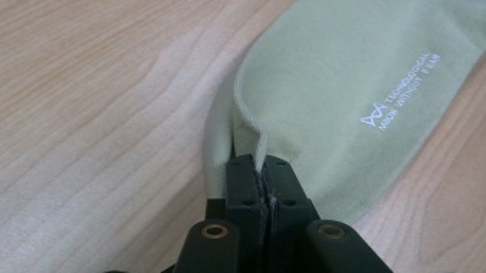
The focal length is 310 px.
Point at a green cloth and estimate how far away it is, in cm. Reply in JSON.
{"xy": [334, 99], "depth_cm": 11.7}
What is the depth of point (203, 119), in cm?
12.1
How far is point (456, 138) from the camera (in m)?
0.134
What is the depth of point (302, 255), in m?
0.074
